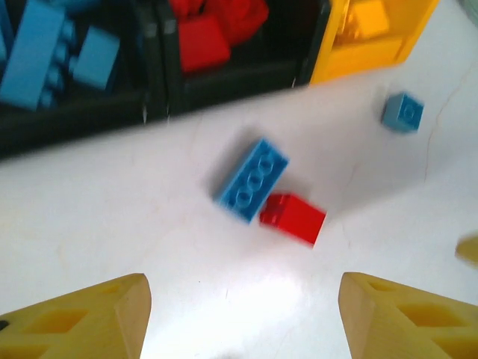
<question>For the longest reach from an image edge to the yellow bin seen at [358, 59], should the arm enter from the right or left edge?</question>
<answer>left</answer>
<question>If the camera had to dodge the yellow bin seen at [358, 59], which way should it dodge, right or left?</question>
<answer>left</answer>
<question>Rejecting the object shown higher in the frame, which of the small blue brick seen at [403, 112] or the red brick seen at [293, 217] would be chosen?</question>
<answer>the red brick</answer>
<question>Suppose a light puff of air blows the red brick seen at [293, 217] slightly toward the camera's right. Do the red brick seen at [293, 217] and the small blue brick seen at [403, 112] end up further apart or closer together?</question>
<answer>closer together</answer>
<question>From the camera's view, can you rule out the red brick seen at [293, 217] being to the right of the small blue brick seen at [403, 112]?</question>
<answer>yes</answer>
